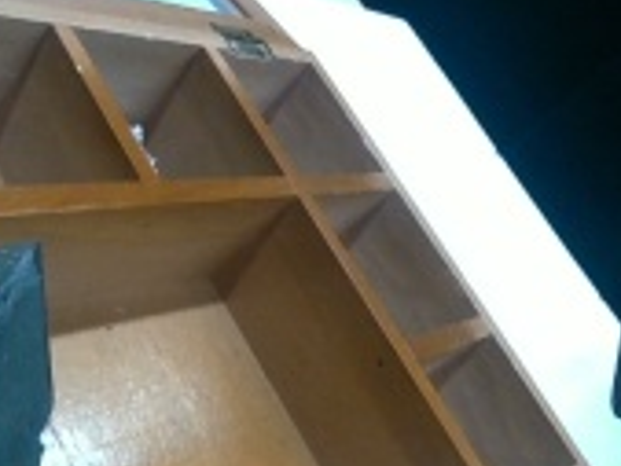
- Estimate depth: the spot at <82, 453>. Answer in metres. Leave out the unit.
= 0.20
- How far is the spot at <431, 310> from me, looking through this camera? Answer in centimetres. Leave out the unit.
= 30
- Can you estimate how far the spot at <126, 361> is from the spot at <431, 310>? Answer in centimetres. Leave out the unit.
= 12
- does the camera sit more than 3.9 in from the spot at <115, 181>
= Yes
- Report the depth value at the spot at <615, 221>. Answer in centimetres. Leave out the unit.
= 118
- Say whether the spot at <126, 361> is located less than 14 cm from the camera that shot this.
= No
